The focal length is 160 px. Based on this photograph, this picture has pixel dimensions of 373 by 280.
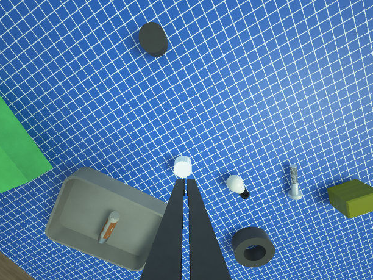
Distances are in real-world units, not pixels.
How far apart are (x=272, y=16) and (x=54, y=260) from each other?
45.0cm

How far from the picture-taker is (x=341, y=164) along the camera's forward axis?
20.9 centimetres

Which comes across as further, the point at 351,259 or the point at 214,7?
the point at 351,259

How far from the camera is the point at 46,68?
0.582ft

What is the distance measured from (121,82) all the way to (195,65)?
0.084 meters

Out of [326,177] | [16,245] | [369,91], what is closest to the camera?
[369,91]

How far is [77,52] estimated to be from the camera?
0.173 metres

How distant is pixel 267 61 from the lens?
0.569ft

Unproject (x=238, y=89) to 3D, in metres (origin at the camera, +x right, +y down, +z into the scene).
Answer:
(0.059, -0.056, 0.182)

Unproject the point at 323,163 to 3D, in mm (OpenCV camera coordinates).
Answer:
(180, 31, 209)

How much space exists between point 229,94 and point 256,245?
236mm

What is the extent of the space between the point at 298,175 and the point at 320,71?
129mm

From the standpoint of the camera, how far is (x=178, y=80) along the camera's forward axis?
0.590 feet

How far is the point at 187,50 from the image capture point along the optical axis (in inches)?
6.73

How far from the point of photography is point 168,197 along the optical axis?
0.226 meters

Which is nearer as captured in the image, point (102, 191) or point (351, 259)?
point (102, 191)

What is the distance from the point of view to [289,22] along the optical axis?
16.3cm
